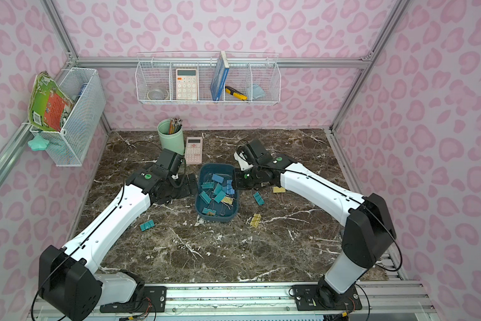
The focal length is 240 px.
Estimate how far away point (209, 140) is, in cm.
118.8
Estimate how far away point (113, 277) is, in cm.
57.4
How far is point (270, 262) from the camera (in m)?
0.820
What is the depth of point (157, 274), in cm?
80.2
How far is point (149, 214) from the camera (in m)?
0.939
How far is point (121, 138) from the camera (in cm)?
120.4
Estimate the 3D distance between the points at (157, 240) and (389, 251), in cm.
86.9
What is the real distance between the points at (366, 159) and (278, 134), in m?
0.398
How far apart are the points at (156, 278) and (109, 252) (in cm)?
19.8
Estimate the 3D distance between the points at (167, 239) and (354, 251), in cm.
61.2
